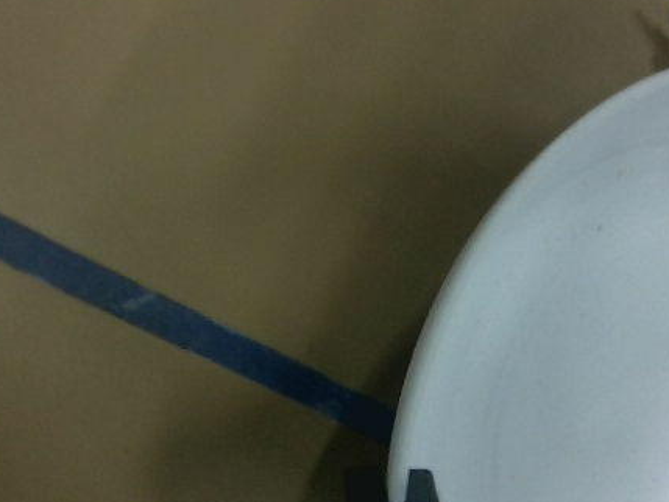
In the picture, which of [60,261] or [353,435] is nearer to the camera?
[60,261]

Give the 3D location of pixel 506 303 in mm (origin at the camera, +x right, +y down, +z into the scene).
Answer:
(46, 14, 193)

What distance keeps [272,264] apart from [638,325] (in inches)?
4.32

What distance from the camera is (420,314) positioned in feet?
0.677

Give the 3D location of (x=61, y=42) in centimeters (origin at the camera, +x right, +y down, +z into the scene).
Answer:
(-6.3, -4.8, 16.7)

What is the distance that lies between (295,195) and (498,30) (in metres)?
0.075

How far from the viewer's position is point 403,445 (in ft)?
0.543

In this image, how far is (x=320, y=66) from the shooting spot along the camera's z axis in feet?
0.617

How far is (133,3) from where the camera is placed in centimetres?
17.1

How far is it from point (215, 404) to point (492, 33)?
0.416 feet

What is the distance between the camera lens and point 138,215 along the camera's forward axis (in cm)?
17.8

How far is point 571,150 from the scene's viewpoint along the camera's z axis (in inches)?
7.14

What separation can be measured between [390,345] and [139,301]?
7.0cm

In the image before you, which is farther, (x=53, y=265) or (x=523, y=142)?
(x=523, y=142)

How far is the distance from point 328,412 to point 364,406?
0.42 inches

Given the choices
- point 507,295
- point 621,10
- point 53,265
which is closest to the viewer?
point 53,265

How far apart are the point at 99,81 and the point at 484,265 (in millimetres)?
104

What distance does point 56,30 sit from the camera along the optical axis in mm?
167

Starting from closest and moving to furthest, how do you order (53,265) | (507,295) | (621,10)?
(53,265) < (507,295) < (621,10)

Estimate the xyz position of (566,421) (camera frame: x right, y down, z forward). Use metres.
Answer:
(0.067, 0.049, 0.208)

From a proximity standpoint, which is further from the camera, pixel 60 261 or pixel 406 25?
pixel 406 25

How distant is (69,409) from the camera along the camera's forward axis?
0.178 meters

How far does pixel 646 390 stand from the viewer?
8.52 inches
